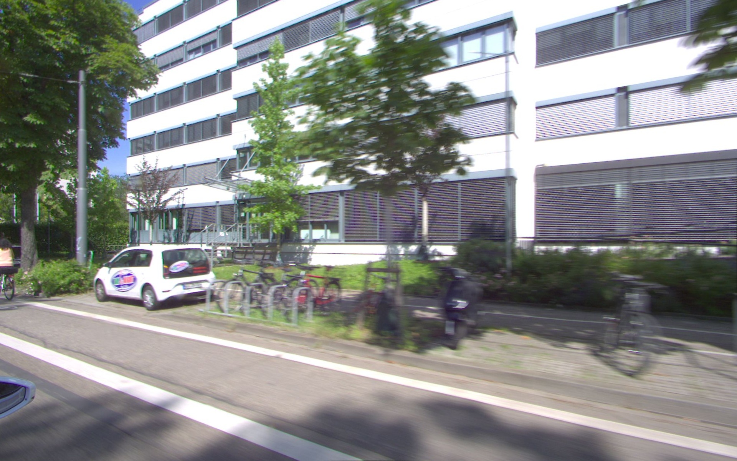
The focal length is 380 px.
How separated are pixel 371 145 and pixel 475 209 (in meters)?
11.3

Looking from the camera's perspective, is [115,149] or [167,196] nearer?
[115,149]

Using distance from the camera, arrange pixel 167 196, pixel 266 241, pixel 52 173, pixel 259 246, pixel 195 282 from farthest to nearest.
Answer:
pixel 167 196 > pixel 266 241 > pixel 259 246 > pixel 52 173 > pixel 195 282

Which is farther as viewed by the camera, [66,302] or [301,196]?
[301,196]

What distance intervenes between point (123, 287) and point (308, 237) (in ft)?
39.2

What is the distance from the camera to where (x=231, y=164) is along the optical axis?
26848 mm

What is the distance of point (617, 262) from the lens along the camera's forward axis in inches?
377

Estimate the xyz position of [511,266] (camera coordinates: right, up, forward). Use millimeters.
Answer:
(3830, -754, 10152)

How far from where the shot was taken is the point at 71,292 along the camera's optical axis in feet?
38.1

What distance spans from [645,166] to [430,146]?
11.9m

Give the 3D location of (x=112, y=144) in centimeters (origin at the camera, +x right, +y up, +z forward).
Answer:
(-1185, 412, 1740)

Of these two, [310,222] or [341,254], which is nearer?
[341,254]

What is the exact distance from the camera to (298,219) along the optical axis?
2152 cm

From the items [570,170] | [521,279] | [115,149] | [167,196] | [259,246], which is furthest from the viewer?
[167,196]

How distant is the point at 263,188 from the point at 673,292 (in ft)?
47.8

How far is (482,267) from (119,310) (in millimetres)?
9338

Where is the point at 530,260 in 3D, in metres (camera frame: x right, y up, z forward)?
(4.32, -0.59, 10.09)

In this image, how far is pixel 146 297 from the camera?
9.04 m

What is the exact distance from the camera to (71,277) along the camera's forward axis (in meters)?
12.1

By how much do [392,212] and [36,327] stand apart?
13.8m

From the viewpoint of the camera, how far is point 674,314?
7528 mm

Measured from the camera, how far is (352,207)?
19.3 meters

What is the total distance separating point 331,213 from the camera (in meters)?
19.9
